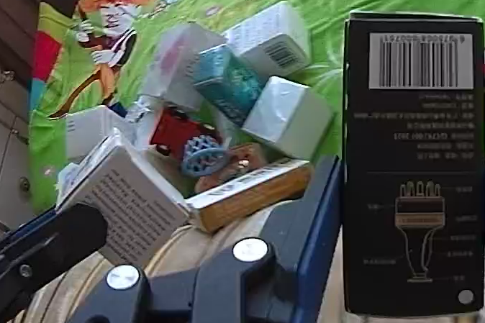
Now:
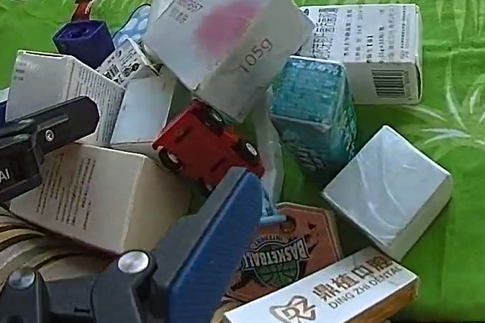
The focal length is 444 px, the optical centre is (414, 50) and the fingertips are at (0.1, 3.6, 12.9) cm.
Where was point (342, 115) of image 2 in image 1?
[234, 73]
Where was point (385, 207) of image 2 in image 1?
[275, 121]
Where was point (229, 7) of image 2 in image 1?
[172, 46]
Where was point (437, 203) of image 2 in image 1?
[315, 113]
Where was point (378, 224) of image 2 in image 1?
[272, 133]
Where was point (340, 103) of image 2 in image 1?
[227, 64]
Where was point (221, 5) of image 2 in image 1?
[169, 48]
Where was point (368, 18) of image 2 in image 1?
[258, 20]
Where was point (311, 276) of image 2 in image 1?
[240, 177]
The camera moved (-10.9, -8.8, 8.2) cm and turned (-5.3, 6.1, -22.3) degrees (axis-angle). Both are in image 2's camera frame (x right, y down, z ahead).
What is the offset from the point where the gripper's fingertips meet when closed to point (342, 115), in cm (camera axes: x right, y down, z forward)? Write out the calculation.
Same point in image 1: (234, 73)
Lens distortion: significant, but it mostly cancels in the depth
Corrected for the turn = (234, 73) rotated by (5.3, -6.1, 22.3) degrees = (189, -51)
Disparity in y = -51 - 115 = -166 px
Pixels from centre = -51 - 50 = -101 px
Depth = (focal length · move down - pixels from centre · move ahead) / disparity = (444 · (-8.8) - (-101) · 8.2) / (-166) = (-3907.2 - (-828.2)) / (-166) = -3079 / (-166) = 18.5 cm
Right of the camera = (x - centre x) · depth / focal length = (342 - 414) · 18.5 / 444 = -3.0 cm
Down from the camera = (y - centre y) · depth / focal length = (115 - 50) · 18.5 / 444 = 2.7 cm
Offset = (right, down, depth) - fingertips = (-3.0, 2.7, 18.5) - (0.1, 3.6, 12.9) = (-3.1, -0.9, 5.6) cm
Between the fingers? no
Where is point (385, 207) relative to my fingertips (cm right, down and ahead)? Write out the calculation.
Same point in image 1: (275, 121)
Lens distortion: small
Corrected for the turn = (275, 121) rotated by (5.3, -6.1, 22.3) degrees = (214, 13)
Disparity in y = 13 - 207 = -194 px
Pixels from centre = 13 - 50 = -37 px
Depth = (focal length · move down - pixels from centre · move ahead) / disparity = (444 · (-8.8) - (-37) · 8.2) / (-194) = (-3907.2 - (-303.4)) / (-194) = -3603.8 / (-194) = 18.6 cm
Right of the camera ≈ -1.3 cm
Down from the camera ≈ 6.9 cm
Offset = (right, down, depth) - fingertips = (-1.3, 6.9, 18.6) - (0.1, 3.6, 12.9) = (-1.4, 3.3, 5.7) cm
Between the fingers? no
